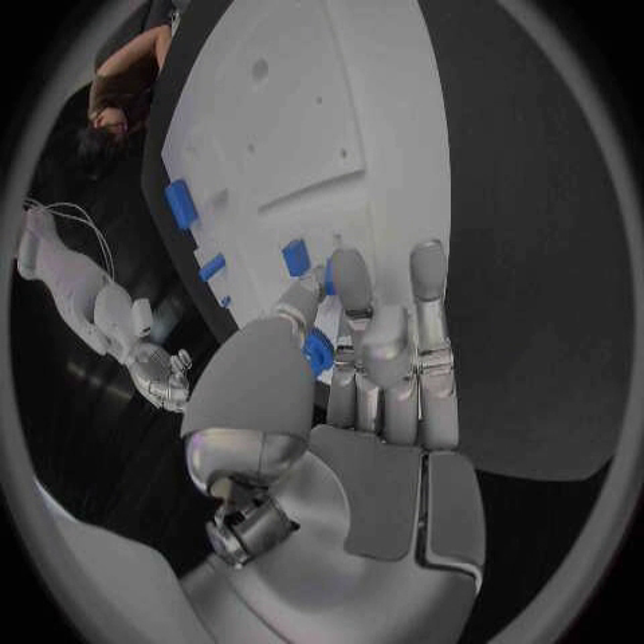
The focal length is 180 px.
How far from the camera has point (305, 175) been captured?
10.9 cm

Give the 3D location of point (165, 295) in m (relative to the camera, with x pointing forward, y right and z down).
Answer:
(0.775, -0.873, -0.119)

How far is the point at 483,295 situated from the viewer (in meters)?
0.096

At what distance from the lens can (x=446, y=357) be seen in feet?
0.260

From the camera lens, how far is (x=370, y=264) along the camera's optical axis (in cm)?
12.4

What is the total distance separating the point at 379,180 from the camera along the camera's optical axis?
0.096m

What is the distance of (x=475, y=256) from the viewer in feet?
0.289

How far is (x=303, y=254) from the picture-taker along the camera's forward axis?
14.2 cm

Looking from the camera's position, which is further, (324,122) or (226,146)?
(226,146)

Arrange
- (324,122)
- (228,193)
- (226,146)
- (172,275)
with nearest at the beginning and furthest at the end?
(324,122) < (226,146) < (228,193) < (172,275)

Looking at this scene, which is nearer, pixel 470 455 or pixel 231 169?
pixel 231 169

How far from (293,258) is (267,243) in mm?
56

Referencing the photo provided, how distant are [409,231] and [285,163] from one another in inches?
3.76

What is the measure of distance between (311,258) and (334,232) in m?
0.030

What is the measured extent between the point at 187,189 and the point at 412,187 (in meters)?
0.290

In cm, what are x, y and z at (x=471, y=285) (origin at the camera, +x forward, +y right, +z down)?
(9.8, 10.2, -2.1)

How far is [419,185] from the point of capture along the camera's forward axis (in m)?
0.085

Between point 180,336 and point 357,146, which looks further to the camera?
point 180,336

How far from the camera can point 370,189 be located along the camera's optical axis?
10.2cm

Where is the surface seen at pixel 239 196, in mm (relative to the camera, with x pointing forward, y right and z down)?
(159, -87, -105)

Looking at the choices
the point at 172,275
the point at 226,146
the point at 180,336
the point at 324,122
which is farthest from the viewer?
the point at 180,336

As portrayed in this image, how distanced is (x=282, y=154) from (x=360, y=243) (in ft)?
0.254

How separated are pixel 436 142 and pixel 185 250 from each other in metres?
0.473
